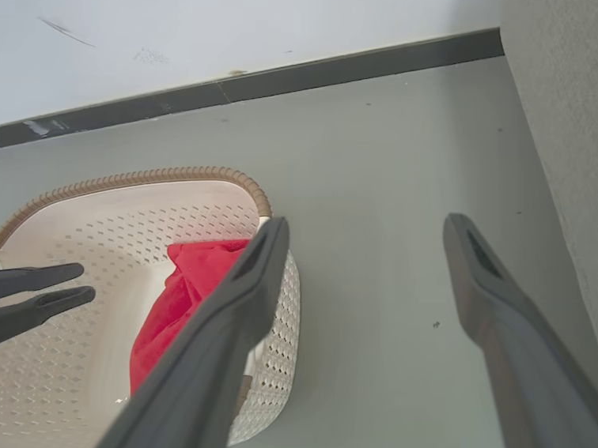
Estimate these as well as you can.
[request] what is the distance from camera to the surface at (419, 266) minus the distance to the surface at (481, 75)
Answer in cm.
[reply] -8.3
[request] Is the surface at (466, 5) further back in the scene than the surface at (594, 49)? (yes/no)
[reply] Yes.
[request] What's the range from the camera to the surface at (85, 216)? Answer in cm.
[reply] 41.2
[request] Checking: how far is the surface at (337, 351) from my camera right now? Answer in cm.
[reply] 38.8
